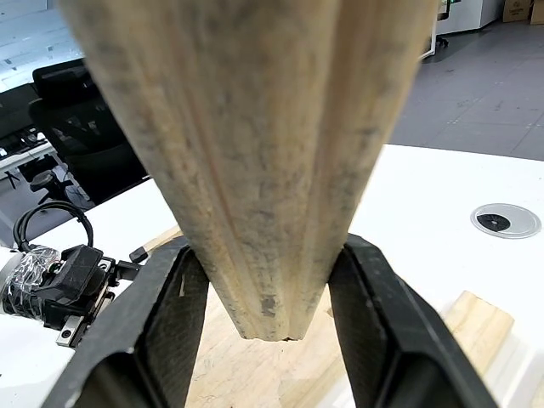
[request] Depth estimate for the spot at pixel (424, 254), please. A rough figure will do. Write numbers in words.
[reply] Twenty-eight centimetres.
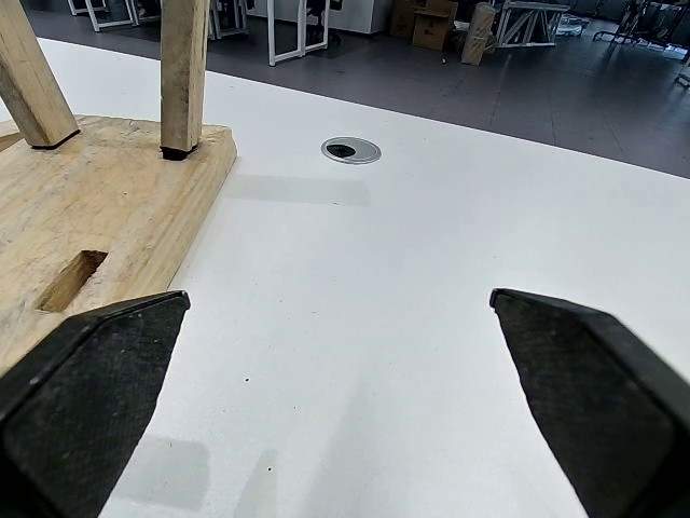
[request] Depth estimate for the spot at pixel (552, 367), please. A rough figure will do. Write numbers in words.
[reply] Seven centimetres.
